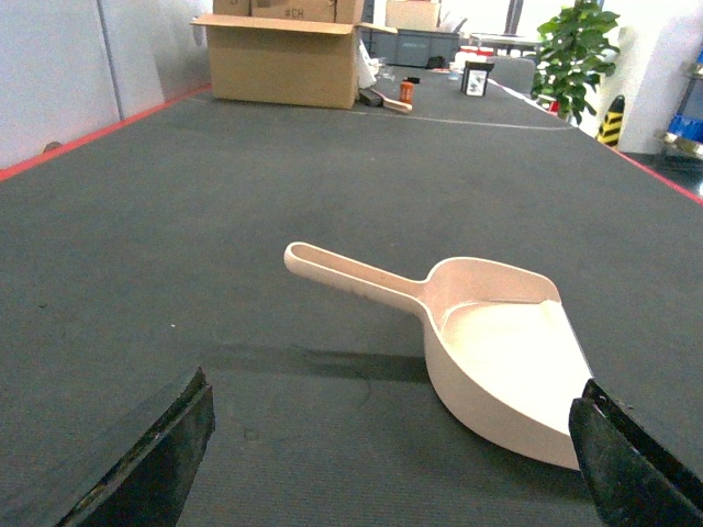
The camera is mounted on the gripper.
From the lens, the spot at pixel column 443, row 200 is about 799 mm away.
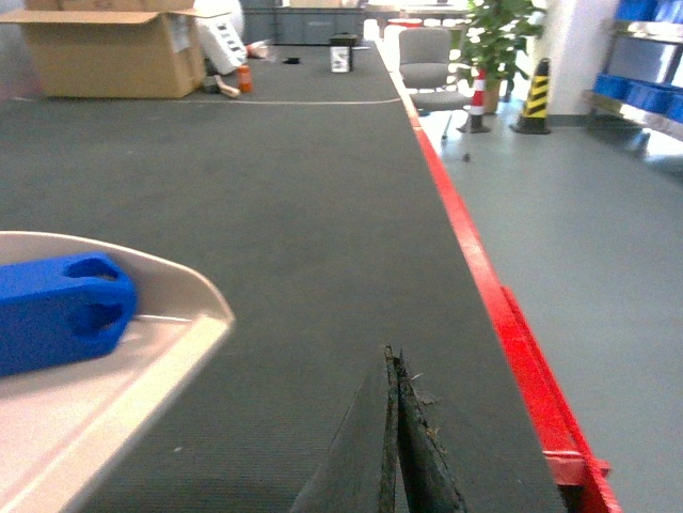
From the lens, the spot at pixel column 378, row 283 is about 523 mm away.
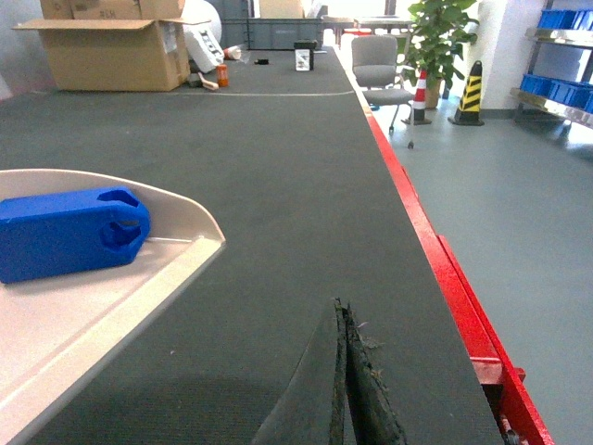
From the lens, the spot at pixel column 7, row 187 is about 262 mm away.
